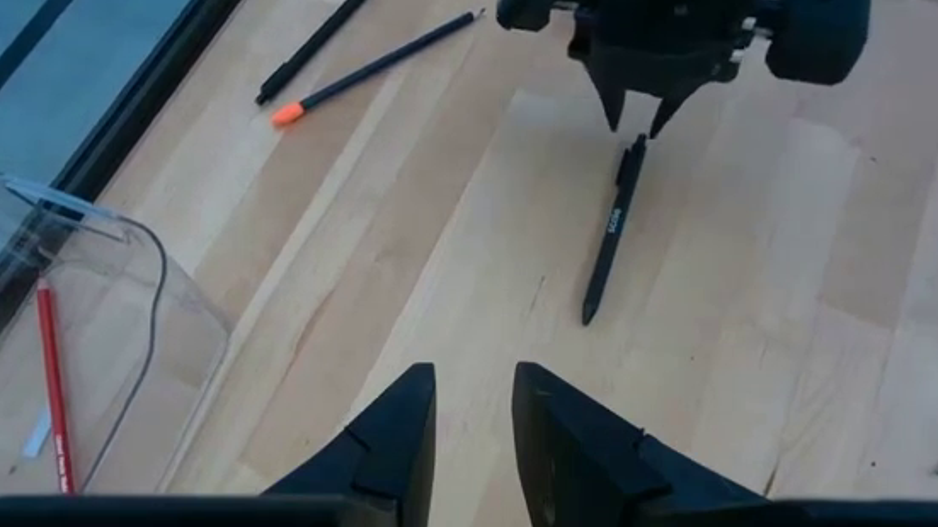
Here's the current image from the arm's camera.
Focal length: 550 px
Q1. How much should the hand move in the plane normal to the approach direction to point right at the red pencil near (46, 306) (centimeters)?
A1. left 26.6 centimeters; down 7.5 centimeters

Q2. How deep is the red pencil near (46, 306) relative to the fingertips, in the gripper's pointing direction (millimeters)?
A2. 249 millimeters

